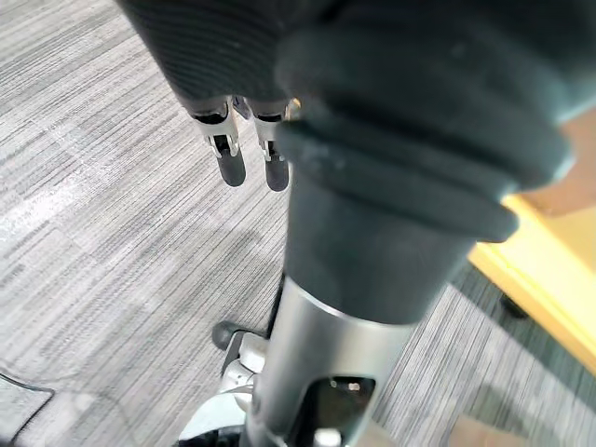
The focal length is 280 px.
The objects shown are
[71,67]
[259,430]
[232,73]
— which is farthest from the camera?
[71,67]

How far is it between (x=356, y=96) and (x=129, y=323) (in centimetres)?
58.8

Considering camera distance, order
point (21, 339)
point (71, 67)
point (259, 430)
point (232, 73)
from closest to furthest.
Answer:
point (232, 73), point (259, 430), point (21, 339), point (71, 67)

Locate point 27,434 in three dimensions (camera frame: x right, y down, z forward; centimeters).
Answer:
(-44.7, 32.6, 43.3)

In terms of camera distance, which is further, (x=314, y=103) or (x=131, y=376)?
(x=131, y=376)

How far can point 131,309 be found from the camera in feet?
1.692

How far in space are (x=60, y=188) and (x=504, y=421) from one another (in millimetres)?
1090

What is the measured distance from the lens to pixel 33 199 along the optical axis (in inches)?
21.55

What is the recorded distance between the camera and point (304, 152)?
7.3 centimetres

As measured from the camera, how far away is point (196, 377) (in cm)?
51.1

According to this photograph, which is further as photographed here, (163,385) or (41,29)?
(41,29)

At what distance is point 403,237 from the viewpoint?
7.6 centimetres

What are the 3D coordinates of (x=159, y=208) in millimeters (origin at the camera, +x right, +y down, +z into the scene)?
(-307, -51, 590)

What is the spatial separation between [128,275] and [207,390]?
263mm

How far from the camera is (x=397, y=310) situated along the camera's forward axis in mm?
87

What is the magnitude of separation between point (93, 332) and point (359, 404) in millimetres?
559

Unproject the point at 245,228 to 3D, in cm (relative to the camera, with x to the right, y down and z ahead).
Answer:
(-13.0, -0.8, 61.0)

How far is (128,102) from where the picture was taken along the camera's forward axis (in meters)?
0.638

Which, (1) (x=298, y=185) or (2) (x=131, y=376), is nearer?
(1) (x=298, y=185)

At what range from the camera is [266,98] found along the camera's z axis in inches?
3.28

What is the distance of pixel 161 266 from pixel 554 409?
0.982m

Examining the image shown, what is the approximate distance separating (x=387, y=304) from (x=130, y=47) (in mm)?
881

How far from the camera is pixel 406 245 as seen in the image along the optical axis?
77 mm
